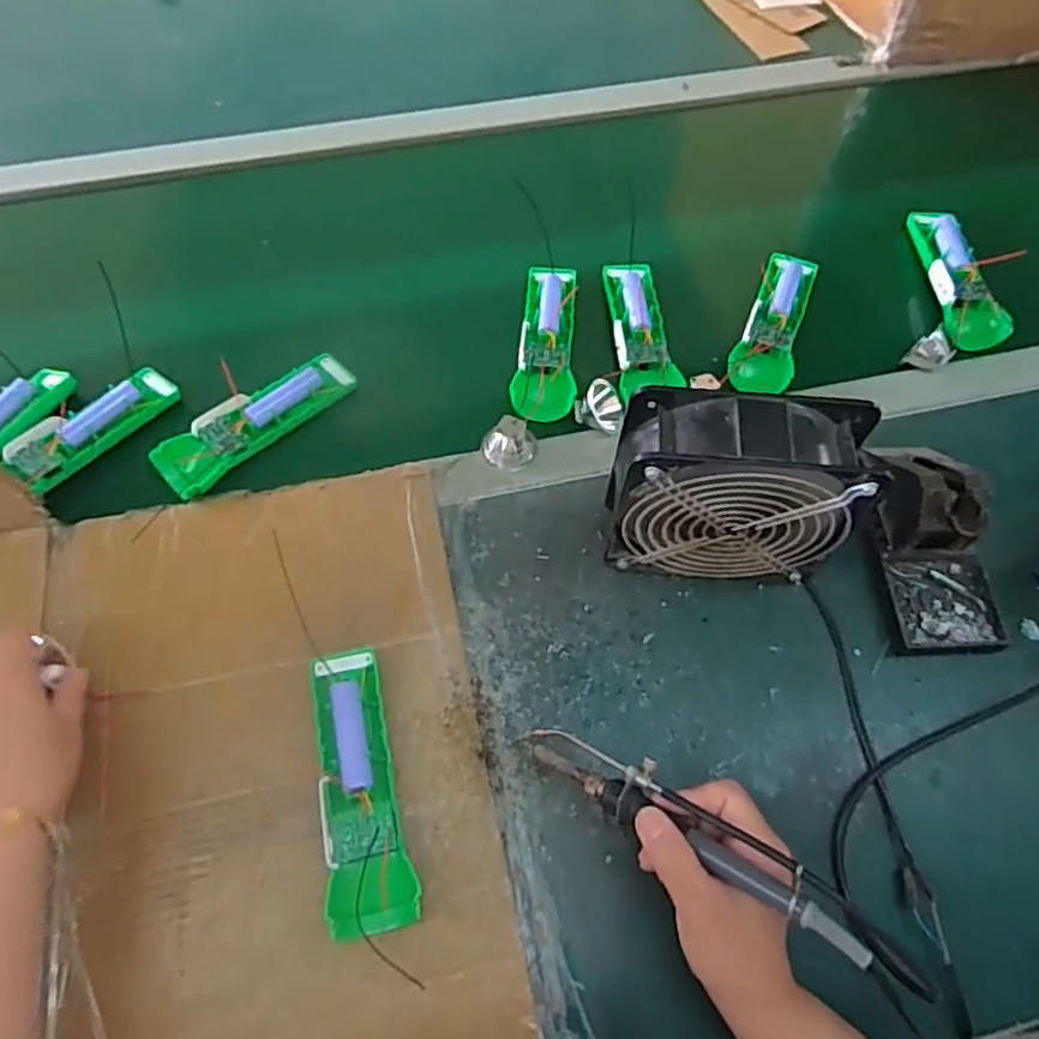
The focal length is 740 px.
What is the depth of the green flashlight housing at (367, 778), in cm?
43.5
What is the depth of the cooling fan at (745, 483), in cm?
48.2
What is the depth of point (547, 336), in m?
0.615
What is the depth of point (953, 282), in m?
0.650
